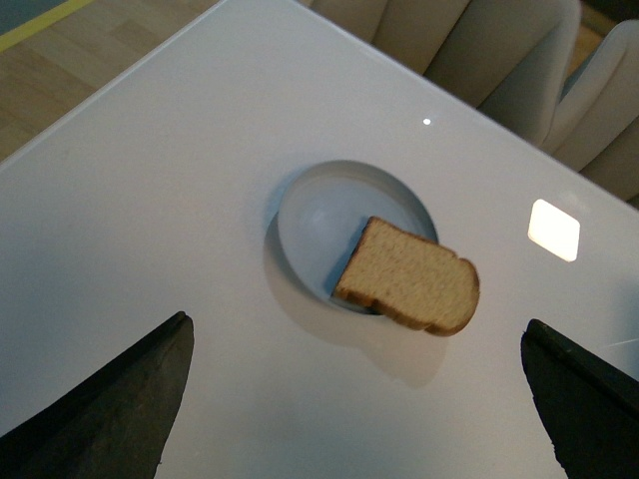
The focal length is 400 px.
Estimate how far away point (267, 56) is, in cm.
57.7
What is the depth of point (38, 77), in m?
1.263
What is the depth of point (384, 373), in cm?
40.8
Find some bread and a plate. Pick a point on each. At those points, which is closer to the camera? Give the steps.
Bread: at (409, 287), depth ≈ 42.0 cm
Plate: at (319, 214), depth ≈ 47.1 cm
Compare the depths: 42.0 < 47.1
Answer: bread
